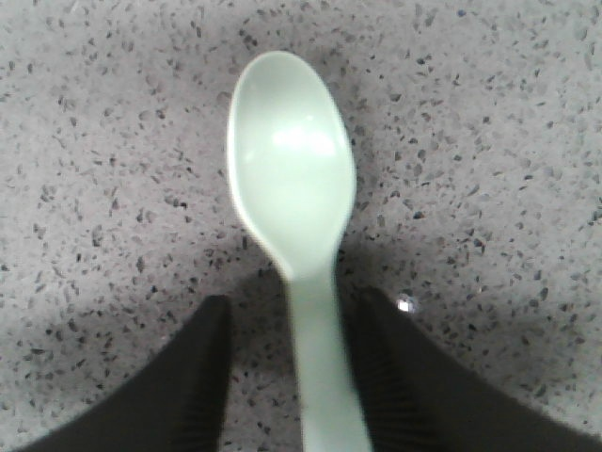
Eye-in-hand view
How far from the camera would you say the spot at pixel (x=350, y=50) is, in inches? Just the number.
5.2

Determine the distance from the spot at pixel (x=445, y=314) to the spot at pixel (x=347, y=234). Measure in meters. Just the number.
0.035

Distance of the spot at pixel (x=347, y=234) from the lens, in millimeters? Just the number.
130

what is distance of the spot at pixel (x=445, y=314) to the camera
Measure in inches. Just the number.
5.1

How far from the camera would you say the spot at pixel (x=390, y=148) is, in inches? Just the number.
5.2

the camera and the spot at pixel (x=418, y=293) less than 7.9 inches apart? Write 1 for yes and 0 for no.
1

